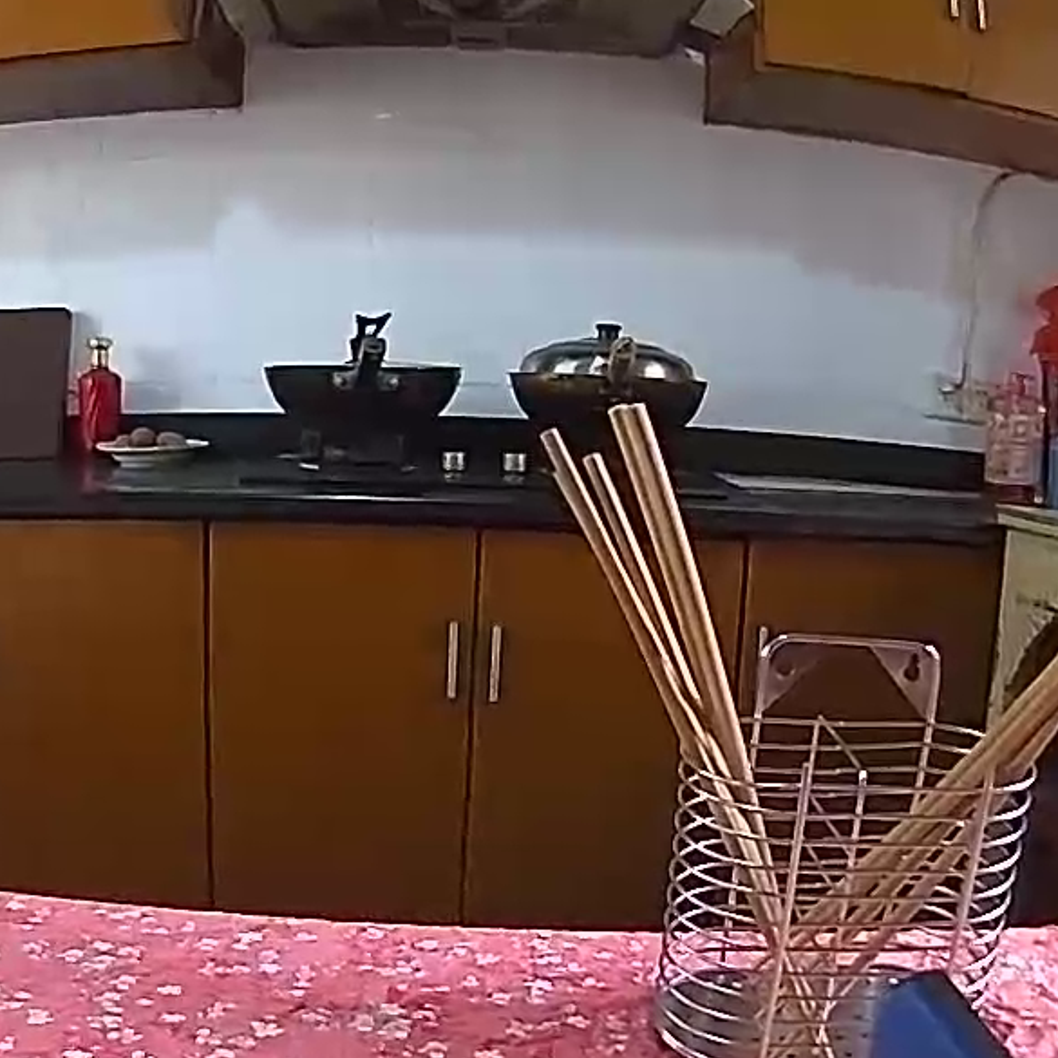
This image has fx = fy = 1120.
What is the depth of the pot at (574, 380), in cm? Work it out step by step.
Real span ≈ 26.1 cm
Opposite edges: (532, 354), (682, 426)
Span in the image = sqrt((682 - 532)^2 + (426 - 354)^2) = 166 px
Depth = focal length * real span / span in the image = 1120 * 26.1 / 166 = 176.1 cm
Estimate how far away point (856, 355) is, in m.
1.967
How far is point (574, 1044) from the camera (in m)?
0.440
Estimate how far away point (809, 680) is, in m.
1.542
